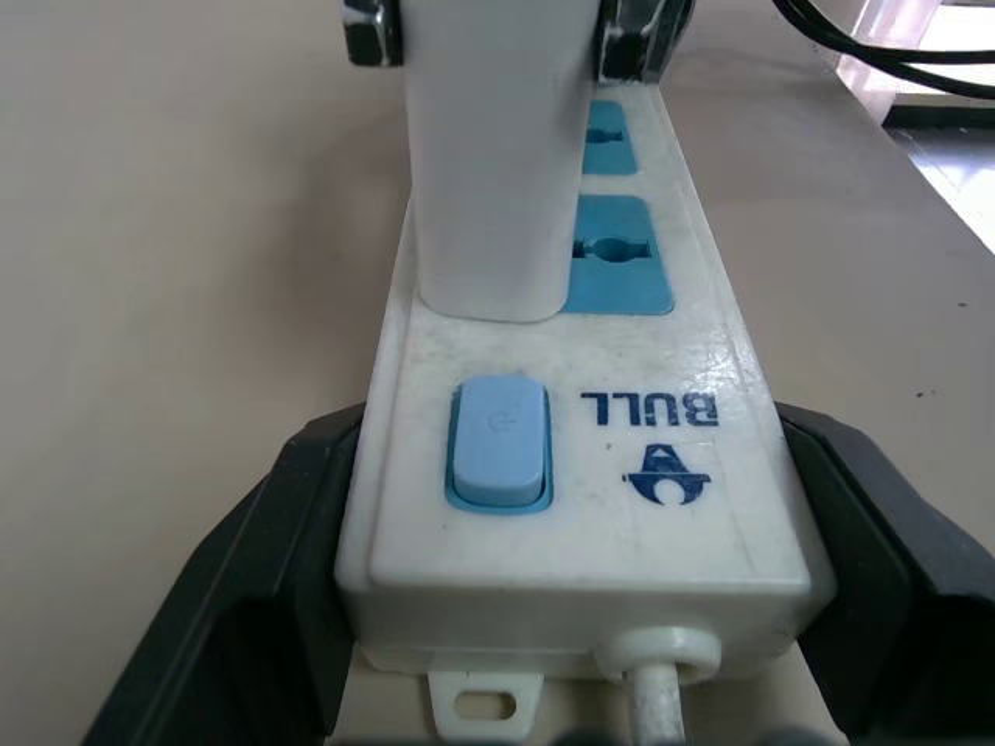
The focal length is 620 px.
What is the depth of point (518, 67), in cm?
6.7
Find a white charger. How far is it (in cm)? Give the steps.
Position in the image: (495, 148)
Opposite edges: (411, 161), (582, 161)
Size in pixels = 582 - 411 = 171 px
True size ≈ 2.2 cm
Distance from the camera = focal length · true size / size in pixels = 620 · 2.2 / 171 = 8.0 cm
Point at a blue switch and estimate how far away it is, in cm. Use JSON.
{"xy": [498, 443], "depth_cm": 7.6}
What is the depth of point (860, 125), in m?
0.20
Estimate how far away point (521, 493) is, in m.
0.07
